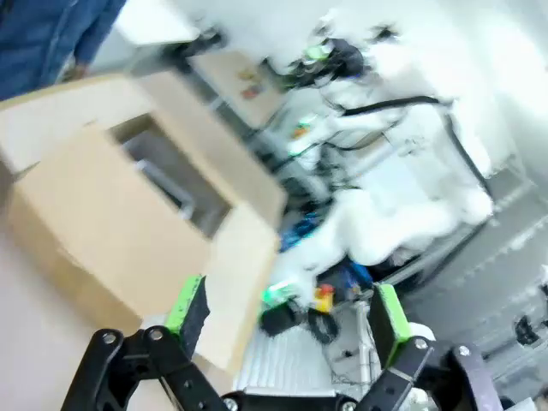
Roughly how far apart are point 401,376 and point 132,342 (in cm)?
8.9

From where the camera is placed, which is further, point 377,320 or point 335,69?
point 335,69

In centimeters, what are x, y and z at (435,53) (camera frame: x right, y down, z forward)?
(191.9, -207.8, 309.9)

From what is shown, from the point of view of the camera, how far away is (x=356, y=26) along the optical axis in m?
3.125

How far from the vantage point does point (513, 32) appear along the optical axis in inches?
73.54

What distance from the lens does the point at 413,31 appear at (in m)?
3.009

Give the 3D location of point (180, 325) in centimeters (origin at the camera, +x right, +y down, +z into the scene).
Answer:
(-3.6, 3.8, 10.4)

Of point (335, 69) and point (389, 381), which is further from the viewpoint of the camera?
point (335, 69)

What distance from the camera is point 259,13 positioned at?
10.411 ft

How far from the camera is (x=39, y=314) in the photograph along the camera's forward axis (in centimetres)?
30.9

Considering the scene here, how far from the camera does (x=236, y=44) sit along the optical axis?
343.9 centimetres

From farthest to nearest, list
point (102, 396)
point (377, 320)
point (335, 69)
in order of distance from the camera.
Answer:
point (335, 69), point (377, 320), point (102, 396)

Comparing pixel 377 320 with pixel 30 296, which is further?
pixel 30 296

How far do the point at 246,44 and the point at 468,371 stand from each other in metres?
4.066

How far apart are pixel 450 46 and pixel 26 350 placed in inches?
170.38

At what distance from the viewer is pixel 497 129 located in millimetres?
3421

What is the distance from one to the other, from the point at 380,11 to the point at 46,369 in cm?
407.5

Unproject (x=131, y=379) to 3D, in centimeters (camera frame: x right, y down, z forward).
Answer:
(-5.4, 5.7, 9.2)

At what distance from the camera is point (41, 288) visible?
33.1 centimetres

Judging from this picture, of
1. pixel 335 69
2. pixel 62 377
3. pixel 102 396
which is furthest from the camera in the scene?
pixel 335 69

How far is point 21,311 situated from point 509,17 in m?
3.427

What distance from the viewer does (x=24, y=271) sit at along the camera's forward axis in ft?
1.057

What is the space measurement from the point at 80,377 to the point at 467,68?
4.364 meters
